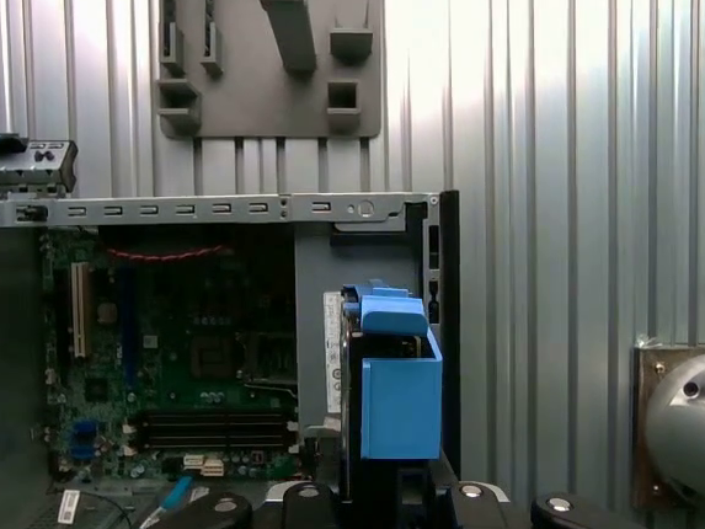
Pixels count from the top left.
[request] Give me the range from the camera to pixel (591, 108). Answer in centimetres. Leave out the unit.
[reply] 46.6
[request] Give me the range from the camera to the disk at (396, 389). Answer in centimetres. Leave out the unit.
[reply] 11.5
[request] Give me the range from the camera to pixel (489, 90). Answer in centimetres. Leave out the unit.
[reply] 46.5
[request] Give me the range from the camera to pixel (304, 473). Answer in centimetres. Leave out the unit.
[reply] 43.9
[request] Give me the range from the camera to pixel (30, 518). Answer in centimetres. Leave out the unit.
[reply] 41.9
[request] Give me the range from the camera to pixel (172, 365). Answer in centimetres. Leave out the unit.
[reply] 44.9
